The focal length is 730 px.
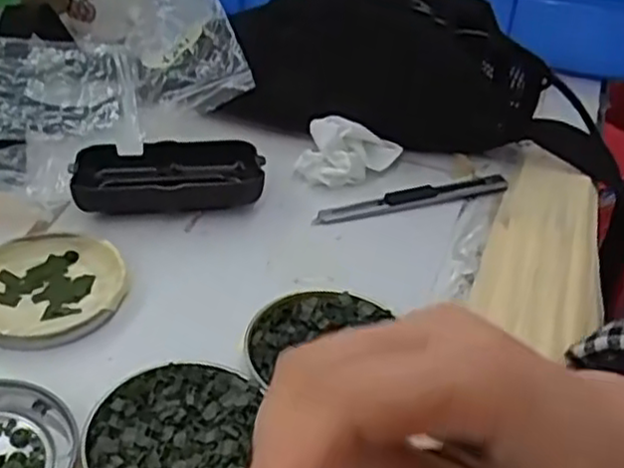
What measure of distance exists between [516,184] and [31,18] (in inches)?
14.71

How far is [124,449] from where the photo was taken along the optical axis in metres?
0.29

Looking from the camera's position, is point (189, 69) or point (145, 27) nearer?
point (189, 69)

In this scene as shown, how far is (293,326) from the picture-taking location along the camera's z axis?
13.96 inches

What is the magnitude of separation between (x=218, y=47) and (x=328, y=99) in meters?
0.11

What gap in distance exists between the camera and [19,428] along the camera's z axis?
11.99 inches

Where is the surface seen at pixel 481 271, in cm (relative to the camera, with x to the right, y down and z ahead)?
(9.4, 2.1, 40.7)

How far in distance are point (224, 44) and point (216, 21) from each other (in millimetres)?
25

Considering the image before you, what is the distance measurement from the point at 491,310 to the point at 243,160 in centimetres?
17.7

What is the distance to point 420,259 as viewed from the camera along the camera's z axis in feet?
1.40

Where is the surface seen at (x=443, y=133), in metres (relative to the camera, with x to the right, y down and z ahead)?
(0.096, -0.073, 0.537)

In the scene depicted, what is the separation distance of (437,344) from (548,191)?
1.075 feet

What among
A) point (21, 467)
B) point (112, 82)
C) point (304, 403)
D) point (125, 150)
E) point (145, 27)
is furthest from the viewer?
point (145, 27)

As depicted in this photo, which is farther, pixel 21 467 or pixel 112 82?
pixel 112 82

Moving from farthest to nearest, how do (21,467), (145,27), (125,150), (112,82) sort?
(145,27)
(112,82)
(125,150)
(21,467)

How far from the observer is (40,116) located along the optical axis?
1.537ft

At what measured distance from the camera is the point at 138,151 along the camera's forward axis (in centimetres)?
45.9

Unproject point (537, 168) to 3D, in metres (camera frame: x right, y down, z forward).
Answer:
(0.155, -0.045, 0.506)

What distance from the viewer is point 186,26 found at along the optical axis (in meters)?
0.54

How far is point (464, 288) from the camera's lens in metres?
0.40

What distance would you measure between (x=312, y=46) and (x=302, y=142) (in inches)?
3.96

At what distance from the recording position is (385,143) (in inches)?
19.14
